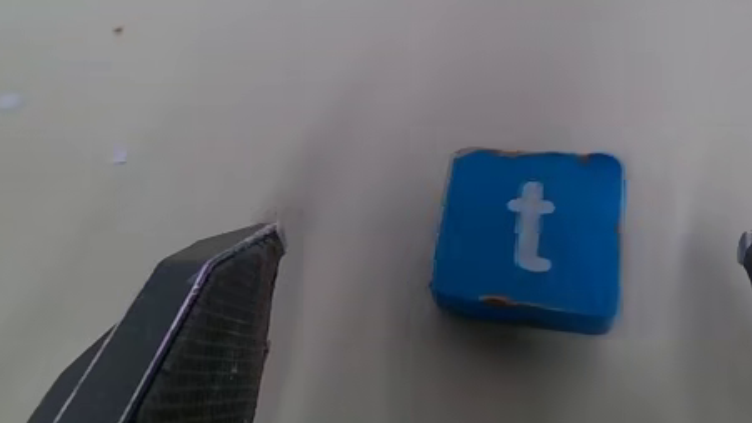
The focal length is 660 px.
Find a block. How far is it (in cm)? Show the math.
Location: (531, 227)
Edges: (439, 236), (619, 245)
Apparent size = sqrt((619 - 439)^2 + (245 - 236)^2) = 180 px
Actual size ≈ 2.9 cm
Depth = focal length * actual size / apparent size = 660 * 2.9 / 180 = 10.6 cm
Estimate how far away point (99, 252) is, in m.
0.12
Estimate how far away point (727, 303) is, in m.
0.11
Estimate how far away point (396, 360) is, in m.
0.11
